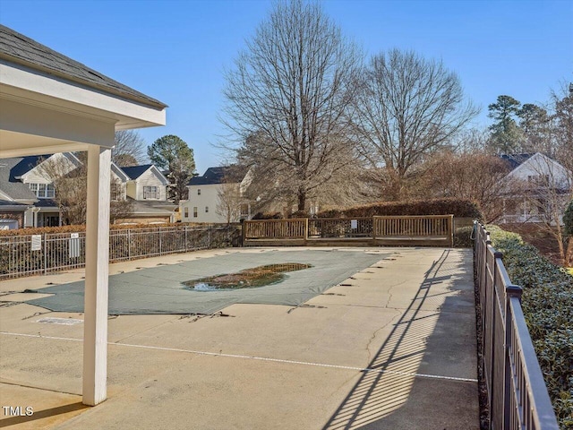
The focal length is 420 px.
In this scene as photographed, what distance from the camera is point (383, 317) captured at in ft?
20.8

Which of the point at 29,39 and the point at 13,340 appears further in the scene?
the point at 13,340

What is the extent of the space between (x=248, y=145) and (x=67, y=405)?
2027cm

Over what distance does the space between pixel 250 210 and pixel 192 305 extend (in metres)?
18.9

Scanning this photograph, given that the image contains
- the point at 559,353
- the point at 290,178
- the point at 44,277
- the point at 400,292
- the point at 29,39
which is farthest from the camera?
the point at 290,178

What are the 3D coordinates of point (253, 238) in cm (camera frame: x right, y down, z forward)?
(-174, 126, 2234)

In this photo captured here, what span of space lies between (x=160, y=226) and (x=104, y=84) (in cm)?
1480

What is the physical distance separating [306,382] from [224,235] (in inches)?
704

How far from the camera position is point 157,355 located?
492 cm

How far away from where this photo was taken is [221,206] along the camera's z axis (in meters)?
34.0

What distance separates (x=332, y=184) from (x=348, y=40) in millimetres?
8405

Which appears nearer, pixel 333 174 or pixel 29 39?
pixel 29 39

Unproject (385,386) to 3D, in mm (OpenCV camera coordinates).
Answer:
(908, 1574, 3854)

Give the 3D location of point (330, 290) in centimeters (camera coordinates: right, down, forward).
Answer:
(90, 154, 852)

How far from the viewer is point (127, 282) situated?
10.3 m

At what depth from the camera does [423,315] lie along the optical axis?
6.38 m

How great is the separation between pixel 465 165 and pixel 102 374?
76.4 ft

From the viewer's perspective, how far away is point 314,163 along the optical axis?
2291 cm

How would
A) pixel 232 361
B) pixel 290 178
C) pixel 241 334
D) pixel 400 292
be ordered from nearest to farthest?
1. pixel 232 361
2. pixel 241 334
3. pixel 400 292
4. pixel 290 178

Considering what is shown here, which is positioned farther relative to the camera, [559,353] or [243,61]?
[243,61]

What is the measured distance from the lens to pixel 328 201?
23.3 metres

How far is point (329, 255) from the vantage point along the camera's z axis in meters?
15.5

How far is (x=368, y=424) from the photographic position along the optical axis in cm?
319
